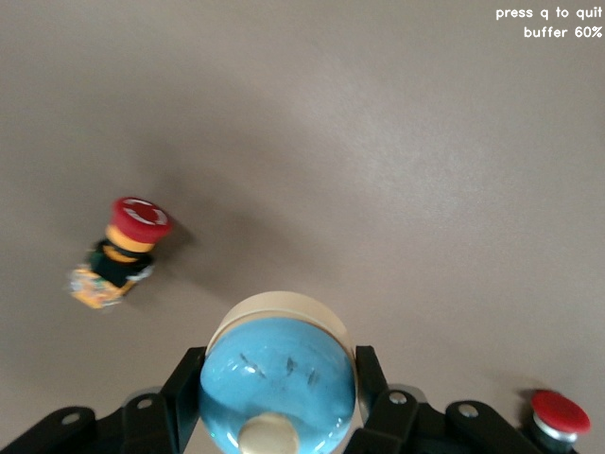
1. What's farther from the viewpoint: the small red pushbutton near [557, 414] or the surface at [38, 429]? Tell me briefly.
Looks like the small red pushbutton near [557, 414].
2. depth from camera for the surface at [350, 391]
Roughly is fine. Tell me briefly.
Roughly 0.13 m.
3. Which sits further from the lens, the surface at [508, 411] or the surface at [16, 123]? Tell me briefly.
It's the surface at [508, 411].
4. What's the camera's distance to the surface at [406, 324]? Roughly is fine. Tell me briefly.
0.28 m or so.
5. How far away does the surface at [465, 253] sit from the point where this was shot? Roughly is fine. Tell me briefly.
Maybe 0.27 m.
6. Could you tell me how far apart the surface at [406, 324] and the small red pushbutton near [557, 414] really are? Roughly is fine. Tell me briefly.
roughly 0.13 m
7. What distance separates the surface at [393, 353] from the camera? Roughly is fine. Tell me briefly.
0.29 m from the camera.
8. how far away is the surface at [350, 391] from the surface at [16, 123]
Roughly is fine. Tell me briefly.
It's about 0.28 m.
